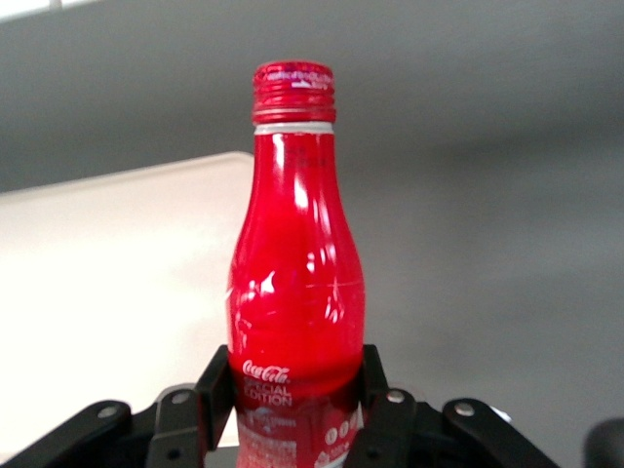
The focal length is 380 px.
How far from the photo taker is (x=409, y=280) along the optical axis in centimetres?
32.9

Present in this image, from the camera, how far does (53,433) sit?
0.09 meters

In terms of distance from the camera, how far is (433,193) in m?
0.32

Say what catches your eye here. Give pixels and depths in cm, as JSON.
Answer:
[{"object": "bottle", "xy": [295, 292], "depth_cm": 12.5}]

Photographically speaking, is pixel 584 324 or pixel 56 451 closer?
pixel 56 451

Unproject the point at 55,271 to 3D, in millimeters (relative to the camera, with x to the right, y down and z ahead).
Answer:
(-258, 37, 368)

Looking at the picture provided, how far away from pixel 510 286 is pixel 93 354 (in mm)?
400

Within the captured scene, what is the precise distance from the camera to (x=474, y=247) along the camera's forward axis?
0.32 m

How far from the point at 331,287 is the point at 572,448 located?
33.8 centimetres

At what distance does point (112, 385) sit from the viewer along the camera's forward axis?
0.37 m

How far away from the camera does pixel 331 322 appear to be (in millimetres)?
128

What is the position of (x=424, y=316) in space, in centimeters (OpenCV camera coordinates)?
(9.5, 7.2, 33.1)

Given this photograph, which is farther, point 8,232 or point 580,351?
point 8,232

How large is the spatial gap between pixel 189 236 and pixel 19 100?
20.6 cm

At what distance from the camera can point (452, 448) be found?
9.4 cm

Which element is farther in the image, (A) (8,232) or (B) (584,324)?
(A) (8,232)

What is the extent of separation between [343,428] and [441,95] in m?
0.27

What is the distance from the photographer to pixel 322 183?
0.420ft
